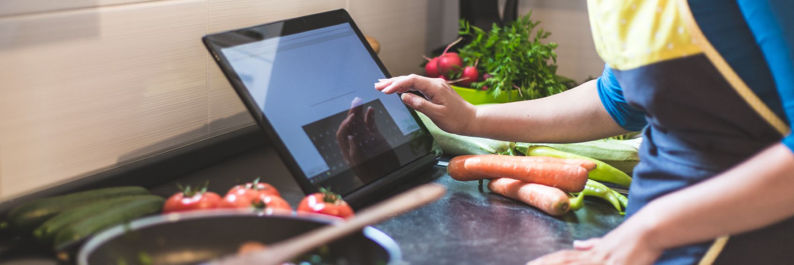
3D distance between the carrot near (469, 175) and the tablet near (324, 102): 0.23m
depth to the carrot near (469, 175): 1.30m
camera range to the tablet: 1.23m
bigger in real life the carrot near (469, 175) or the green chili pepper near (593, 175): the carrot
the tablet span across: 0.29m
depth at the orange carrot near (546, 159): 1.29m
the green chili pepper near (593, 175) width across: 0.03m
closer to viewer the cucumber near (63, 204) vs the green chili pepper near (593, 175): the cucumber
